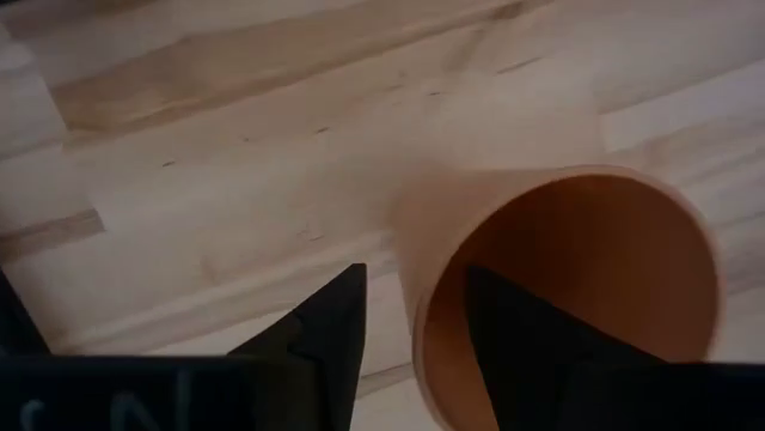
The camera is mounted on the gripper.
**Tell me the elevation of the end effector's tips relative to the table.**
10.8 centimetres

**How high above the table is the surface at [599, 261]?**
8.5 centimetres

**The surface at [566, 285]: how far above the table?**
7.0 centimetres

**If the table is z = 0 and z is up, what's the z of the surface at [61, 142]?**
0.0 centimetres

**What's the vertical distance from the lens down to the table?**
20.9 centimetres

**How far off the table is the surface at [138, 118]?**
0.0 centimetres

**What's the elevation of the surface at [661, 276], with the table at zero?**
11.0 centimetres

